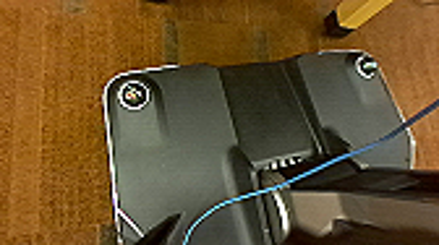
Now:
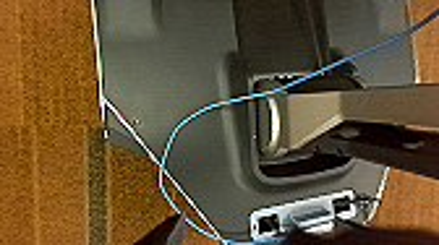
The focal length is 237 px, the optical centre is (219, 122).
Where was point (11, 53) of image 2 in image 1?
[32, 163]
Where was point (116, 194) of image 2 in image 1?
out of view
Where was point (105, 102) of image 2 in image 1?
[121, 213]
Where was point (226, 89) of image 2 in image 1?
[231, 182]
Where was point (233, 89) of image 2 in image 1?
[239, 180]
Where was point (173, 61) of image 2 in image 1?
[181, 163]
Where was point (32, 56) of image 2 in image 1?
[51, 162]
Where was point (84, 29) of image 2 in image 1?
[98, 132]
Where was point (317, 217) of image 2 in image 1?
out of view
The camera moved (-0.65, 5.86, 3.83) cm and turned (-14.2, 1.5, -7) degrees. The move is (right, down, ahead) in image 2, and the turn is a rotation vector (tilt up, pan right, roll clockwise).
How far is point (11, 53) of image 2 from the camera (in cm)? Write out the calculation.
Match in image 1: (32, 163)
Lens distortion: small
Corrected for the turn = (32, 163) rotated by (14.2, -1.5, 7) degrees = (22, 80)
Parallax in y = 80 - 53 = 27 px
Pixels from centre = 80 - 122 = -42 px
Depth = (focal length * move down - pixels from centre * move ahead) / parallax = (237 * 5.86 - (-42) * 3.83) / 27 = (1388.82 - (-160.86)) / 27 = 1549.68 / 27 = 57.4 cm
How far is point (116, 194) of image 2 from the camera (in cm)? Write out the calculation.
Match in image 1: out of view, so can't triangulate
Depth by eye: about 64.8 cm
